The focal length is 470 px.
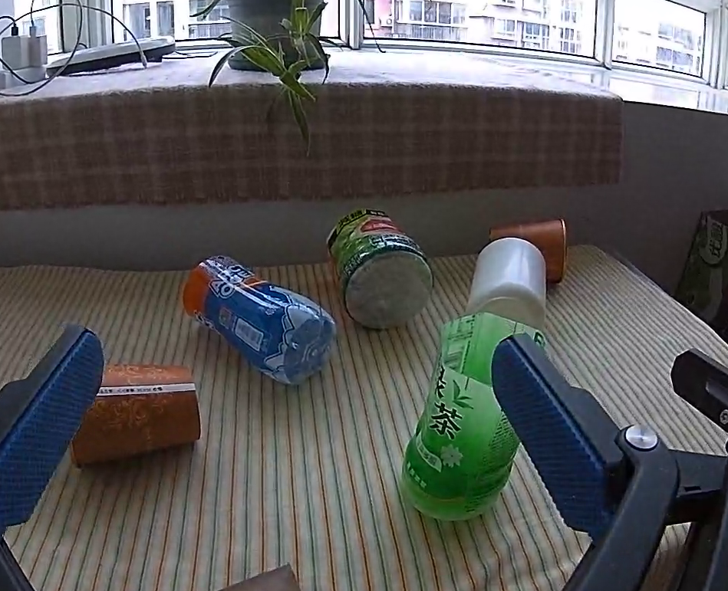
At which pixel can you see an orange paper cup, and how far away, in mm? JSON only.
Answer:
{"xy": [140, 415], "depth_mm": 258}

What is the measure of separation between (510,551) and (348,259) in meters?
0.274

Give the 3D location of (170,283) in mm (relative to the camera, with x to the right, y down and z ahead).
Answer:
(-207, -9, 481)

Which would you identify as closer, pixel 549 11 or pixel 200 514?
pixel 200 514

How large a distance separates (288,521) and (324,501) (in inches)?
1.05

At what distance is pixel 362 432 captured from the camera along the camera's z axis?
333mm

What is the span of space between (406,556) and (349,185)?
415mm

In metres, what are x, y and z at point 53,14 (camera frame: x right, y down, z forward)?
(-0.774, -0.685, 0.839)

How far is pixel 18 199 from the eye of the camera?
0.456m

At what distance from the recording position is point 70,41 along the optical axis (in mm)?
925

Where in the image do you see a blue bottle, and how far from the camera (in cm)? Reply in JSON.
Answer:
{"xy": [261, 329], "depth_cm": 33.9}

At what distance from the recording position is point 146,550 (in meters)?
0.226

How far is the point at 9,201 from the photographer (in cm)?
45.4

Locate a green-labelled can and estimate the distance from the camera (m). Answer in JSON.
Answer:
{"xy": [380, 278], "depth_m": 0.411}

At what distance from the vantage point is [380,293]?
1.375ft

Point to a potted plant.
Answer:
(278, 11)

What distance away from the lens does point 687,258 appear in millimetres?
796

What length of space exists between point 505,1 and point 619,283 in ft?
3.813

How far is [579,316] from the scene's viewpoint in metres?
0.466

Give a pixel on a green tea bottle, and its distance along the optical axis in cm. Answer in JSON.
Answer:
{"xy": [466, 419], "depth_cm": 22.6}

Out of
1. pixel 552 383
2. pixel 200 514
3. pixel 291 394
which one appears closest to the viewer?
pixel 552 383
